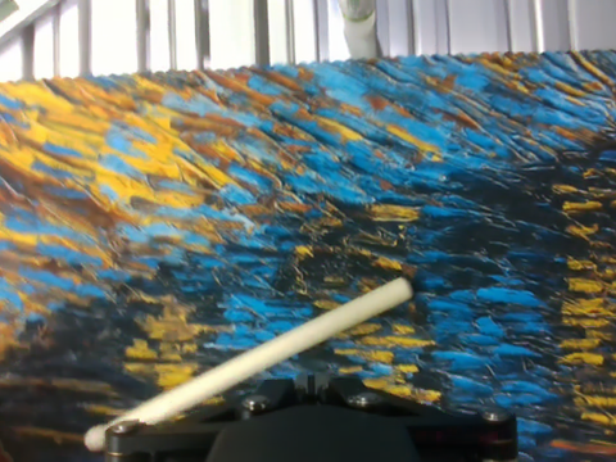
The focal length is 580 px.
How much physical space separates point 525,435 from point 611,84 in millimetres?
228

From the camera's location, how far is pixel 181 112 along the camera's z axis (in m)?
0.382

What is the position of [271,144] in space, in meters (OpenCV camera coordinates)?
(-0.024, -0.057, 0.378)

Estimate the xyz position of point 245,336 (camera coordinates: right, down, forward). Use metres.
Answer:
(-0.040, 0.068, 0.373)

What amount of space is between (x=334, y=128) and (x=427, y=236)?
0.303 ft

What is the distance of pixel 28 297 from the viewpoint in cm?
38.3

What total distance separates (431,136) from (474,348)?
13.7 centimetres

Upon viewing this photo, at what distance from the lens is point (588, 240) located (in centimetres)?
36.2

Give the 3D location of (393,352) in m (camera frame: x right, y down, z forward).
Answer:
(0.054, 0.077, 0.367)

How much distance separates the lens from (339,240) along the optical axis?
37.2 cm

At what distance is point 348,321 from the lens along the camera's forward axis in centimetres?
36.1

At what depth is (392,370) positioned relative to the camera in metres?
0.367

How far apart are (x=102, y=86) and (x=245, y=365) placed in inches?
8.06

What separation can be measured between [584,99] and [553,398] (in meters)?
0.189

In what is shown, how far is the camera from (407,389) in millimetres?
366

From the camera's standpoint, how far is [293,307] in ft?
1.221

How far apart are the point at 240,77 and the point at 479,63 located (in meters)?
0.155

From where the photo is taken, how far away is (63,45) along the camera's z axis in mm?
392

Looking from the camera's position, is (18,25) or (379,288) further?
(18,25)
